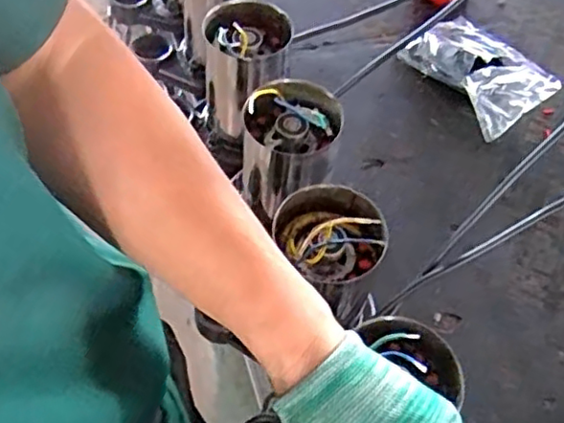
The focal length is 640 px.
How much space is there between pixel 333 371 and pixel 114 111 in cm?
19.5

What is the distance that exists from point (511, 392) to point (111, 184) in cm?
45.4

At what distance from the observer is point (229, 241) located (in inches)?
14.61

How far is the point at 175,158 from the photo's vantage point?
37.7 cm

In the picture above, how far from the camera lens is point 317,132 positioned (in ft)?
2.015

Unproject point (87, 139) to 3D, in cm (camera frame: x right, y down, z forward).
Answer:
(-11.2, -4.2, 37.0)

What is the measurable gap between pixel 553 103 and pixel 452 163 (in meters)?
0.201

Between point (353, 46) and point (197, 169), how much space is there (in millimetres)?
546

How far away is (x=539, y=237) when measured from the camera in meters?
0.718

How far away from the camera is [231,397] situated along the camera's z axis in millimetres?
1333

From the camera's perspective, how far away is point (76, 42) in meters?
0.375

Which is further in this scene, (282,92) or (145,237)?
(282,92)

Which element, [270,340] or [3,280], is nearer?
[3,280]

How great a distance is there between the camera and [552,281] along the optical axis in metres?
0.696

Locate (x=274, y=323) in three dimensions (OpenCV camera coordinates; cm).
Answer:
(-0.4, 6.3, 36.2)

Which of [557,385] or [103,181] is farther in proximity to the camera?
[557,385]

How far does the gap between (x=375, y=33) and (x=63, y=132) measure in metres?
0.611

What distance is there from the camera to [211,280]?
1.211ft

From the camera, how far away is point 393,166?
2.532 ft

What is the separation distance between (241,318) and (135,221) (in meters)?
0.083

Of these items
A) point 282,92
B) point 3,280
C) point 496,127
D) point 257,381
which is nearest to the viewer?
point 3,280

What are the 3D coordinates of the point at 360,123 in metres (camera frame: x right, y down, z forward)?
(0.101, -0.113, 0.805)

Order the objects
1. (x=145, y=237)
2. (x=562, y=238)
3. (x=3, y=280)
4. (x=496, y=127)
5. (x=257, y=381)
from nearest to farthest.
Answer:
(x=3, y=280)
(x=145, y=237)
(x=562, y=238)
(x=496, y=127)
(x=257, y=381)
